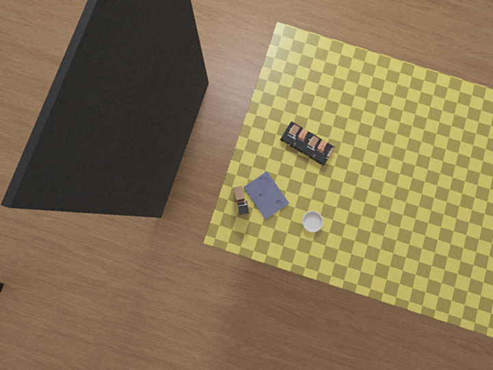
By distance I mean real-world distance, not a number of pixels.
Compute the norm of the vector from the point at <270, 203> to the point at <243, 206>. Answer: 4.6 inches
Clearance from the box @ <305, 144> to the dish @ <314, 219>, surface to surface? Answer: 6.5 inches
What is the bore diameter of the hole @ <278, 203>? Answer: 1.0 inches
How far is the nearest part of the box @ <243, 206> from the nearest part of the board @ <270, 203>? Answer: 0.8 inches
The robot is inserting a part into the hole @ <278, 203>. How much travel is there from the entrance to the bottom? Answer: 0.2 inches
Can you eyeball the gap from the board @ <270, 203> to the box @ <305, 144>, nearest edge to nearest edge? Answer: 4.8 inches
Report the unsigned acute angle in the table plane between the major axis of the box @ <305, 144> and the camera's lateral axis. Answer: 31 degrees
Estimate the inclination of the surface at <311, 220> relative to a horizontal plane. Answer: 0 degrees
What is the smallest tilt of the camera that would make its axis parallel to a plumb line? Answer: 7 degrees
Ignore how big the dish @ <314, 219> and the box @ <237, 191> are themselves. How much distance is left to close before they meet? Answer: 8.2 inches
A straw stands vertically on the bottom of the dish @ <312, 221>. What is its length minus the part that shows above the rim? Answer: 0.6 inches
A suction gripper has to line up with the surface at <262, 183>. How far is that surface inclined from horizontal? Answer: 0 degrees
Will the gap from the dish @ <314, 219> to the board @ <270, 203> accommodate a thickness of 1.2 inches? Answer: yep
